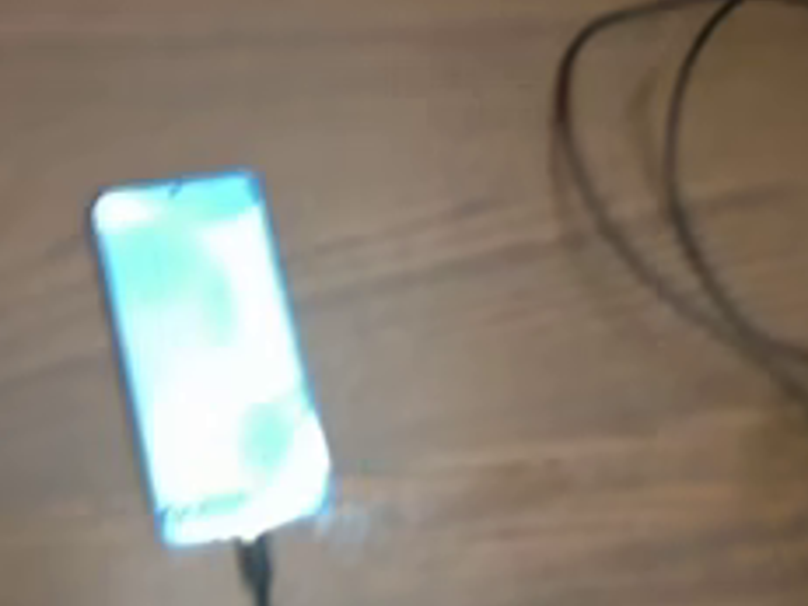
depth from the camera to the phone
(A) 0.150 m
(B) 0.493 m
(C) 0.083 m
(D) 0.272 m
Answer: (B) 0.493 m
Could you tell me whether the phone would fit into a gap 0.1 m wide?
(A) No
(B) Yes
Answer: (B) Yes
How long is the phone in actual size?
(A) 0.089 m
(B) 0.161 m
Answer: (B) 0.161 m
